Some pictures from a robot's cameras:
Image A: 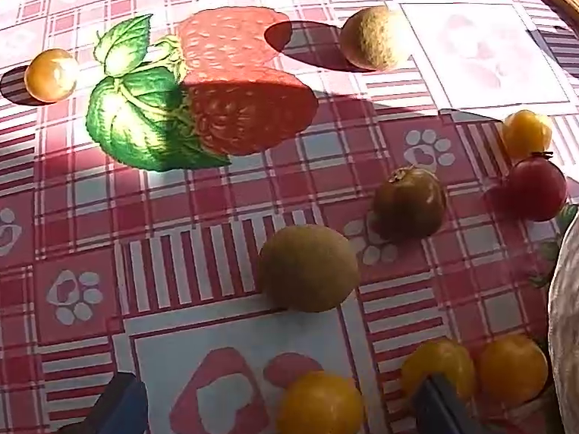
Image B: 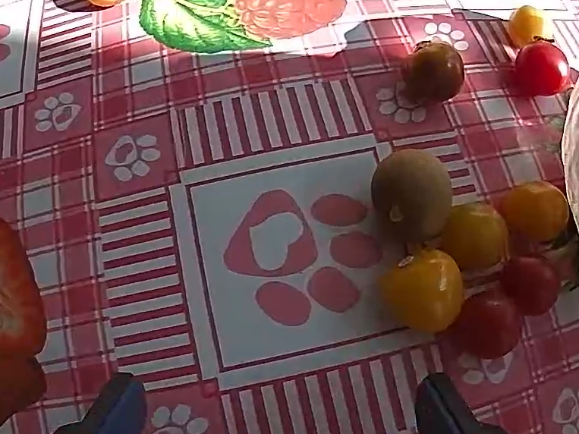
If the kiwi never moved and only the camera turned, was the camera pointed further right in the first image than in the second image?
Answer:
Yes.
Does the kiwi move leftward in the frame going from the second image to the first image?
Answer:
Yes.
